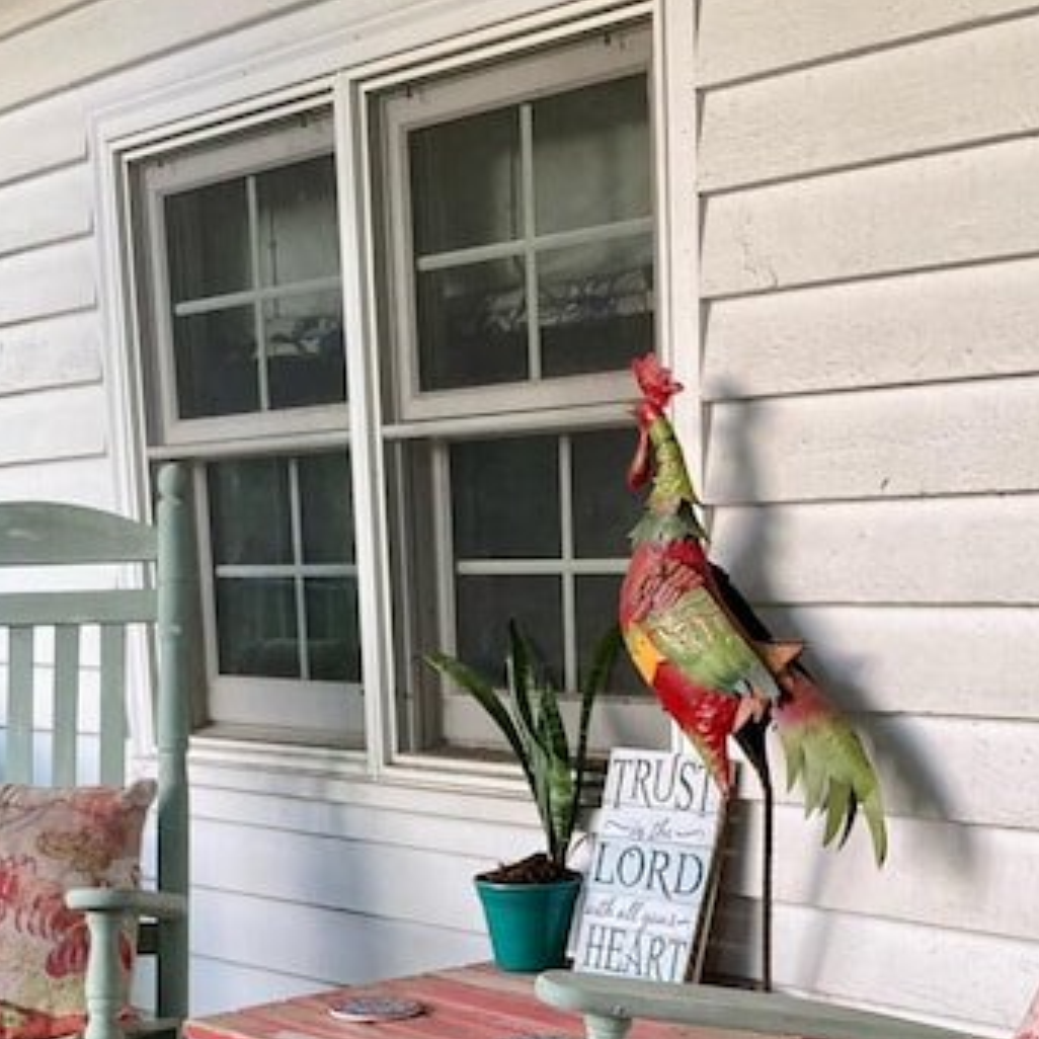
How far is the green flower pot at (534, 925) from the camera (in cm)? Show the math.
Endpoints: (475, 883), (580, 883)
Physical size ≈ 14.7 cm
Size in the image = 580 − 475 = 105 px
Focal length ≈ 2040 px
Depth = focal length × physical size ÷ size in the image = 2040 × 14.7 ÷ 105 = 285.6 cm
